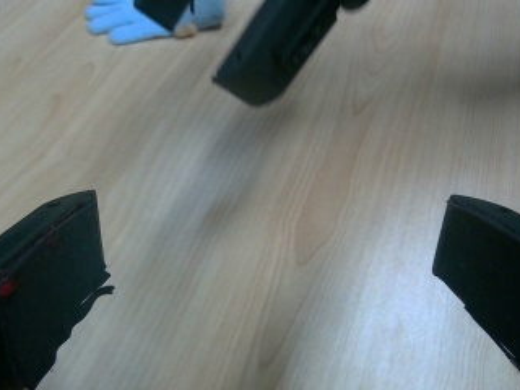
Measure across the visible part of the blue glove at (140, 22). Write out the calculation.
Physical size ~ 12.2 cm
Edges: (88, 22), (220, 22)
Size in the image = 220 - 88 = 132 px
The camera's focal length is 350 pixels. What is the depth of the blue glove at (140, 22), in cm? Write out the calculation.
Depth = focal length * physical size / size in the image = 350 * 12.2 / 132 = 32.3 cm
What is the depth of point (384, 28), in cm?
31.7
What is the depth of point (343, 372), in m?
0.175
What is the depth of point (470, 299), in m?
0.080
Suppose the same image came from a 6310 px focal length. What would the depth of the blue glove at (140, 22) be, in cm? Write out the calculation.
Depth = focal length * physical size / size in the image = 6310 * 12.2 / 132 = 583.2 cm
